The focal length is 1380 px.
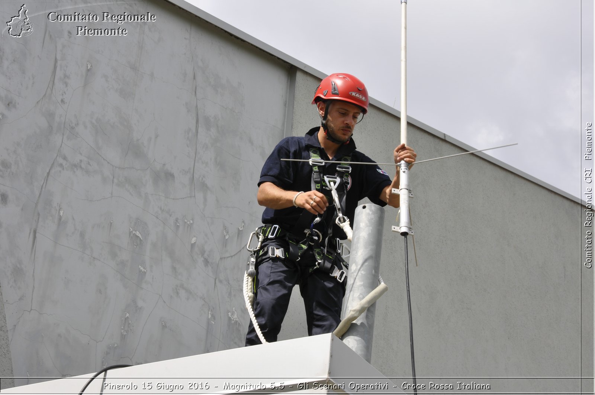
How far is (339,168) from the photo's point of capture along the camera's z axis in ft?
24.3

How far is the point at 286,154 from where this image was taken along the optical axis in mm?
7488

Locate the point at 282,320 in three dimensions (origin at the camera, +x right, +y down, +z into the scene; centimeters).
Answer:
(-8, 61, 689)

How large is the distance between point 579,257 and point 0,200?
8754 millimetres

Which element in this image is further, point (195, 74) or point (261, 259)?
point (195, 74)

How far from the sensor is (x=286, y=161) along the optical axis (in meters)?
7.43

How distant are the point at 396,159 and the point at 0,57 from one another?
346 cm

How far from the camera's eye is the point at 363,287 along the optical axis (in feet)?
17.6

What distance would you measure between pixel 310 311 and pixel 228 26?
4335 mm

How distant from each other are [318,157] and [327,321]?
95 cm

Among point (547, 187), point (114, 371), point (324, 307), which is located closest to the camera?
point (114, 371)

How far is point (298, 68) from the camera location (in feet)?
38.5

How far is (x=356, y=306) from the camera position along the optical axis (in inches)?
201

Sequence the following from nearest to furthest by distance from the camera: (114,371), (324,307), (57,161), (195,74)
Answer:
(114,371), (324,307), (57,161), (195,74)

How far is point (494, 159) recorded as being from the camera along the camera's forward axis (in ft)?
47.4

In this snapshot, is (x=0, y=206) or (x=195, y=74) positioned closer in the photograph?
(x=0, y=206)

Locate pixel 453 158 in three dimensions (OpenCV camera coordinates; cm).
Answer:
(155, -39, 1380)

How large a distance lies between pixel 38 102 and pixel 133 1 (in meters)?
1.47

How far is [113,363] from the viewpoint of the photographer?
8828 millimetres

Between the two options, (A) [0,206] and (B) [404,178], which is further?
(A) [0,206]

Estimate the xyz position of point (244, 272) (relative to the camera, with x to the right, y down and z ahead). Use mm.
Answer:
(-406, 575, 10539)

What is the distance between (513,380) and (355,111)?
6324mm

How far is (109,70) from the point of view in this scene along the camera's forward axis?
31.9ft
